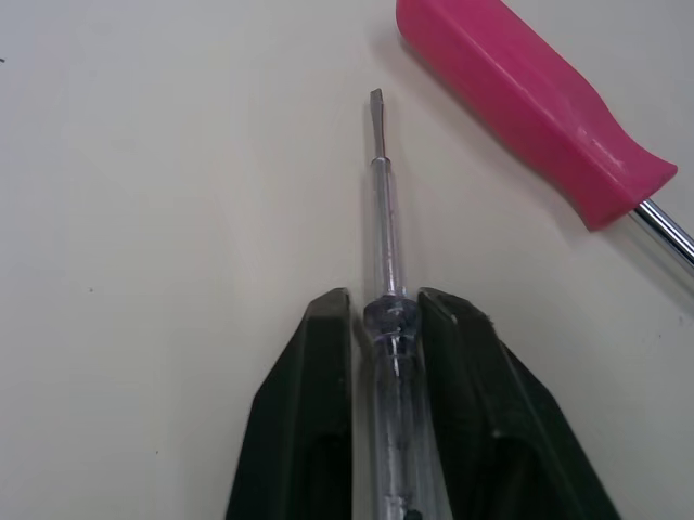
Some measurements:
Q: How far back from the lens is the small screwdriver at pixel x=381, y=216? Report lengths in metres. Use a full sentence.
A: Measured from the camera, the small screwdriver at pixel x=381, y=216 is 0.102 m away.
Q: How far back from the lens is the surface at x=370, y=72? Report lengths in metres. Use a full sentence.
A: Measured from the camera, the surface at x=370, y=72 is 0.123 m away.
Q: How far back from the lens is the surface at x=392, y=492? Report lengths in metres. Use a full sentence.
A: Measured from the camera, the surface at x=392, y=492 is 0.081 m away.
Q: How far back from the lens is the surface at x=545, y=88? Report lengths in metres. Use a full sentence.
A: Measured from the camera, the surface at x=545, y=88 is 0.103 m away.
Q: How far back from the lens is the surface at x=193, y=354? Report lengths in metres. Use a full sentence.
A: Measured from the camera, the surface at x=193, y=354 is 0.095 m away.
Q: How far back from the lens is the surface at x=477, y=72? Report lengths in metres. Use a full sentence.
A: Measured from the camera, the surface at x=477, y=72 is 0.108 m away.
